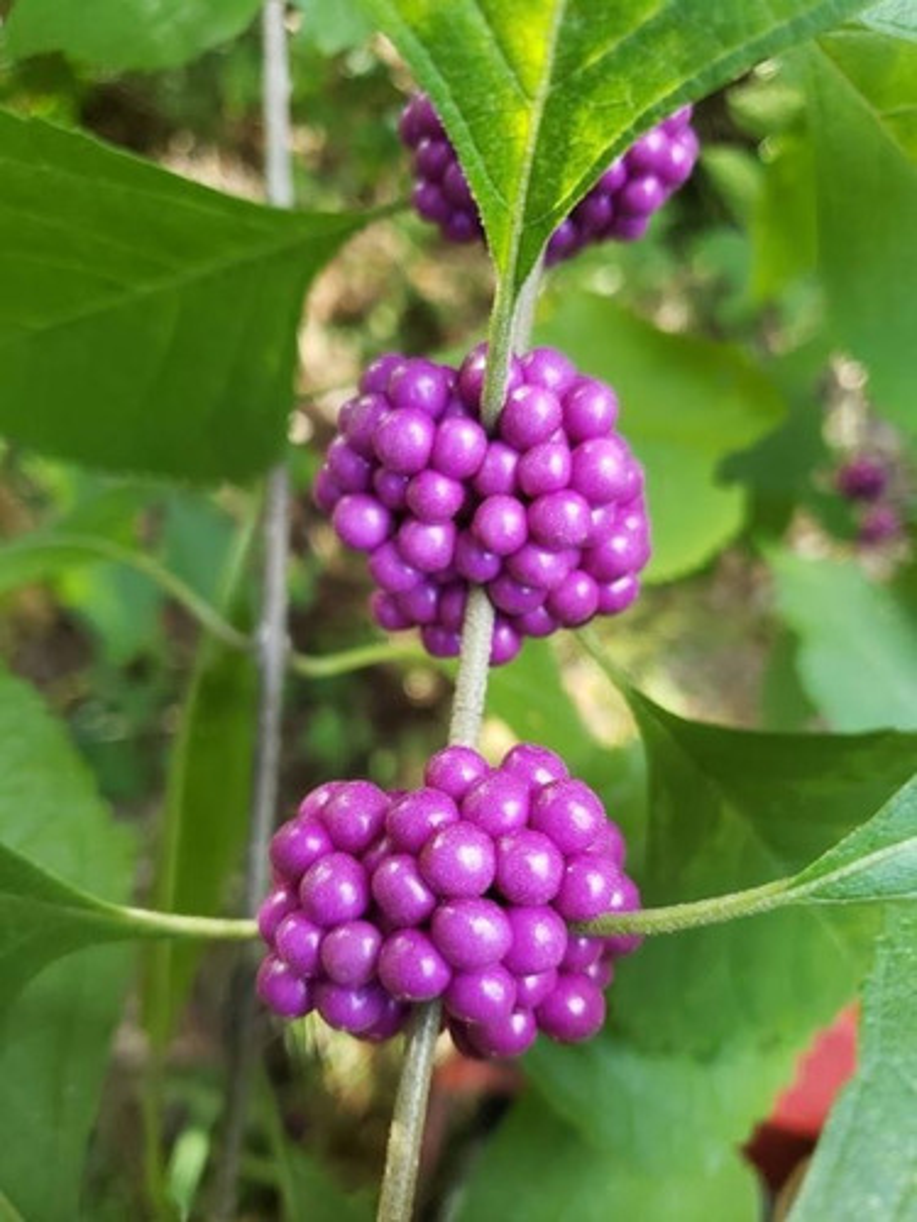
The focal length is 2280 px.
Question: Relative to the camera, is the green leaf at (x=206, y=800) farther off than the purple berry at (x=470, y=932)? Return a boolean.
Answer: true

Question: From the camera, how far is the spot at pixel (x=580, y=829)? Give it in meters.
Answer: 0.165

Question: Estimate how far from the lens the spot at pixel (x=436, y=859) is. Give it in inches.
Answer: 6.3

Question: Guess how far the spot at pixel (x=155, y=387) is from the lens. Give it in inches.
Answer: 8.6

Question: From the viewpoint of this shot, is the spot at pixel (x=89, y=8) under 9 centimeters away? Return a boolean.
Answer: false

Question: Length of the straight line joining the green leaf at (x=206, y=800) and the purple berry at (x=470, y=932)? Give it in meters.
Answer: 0.105

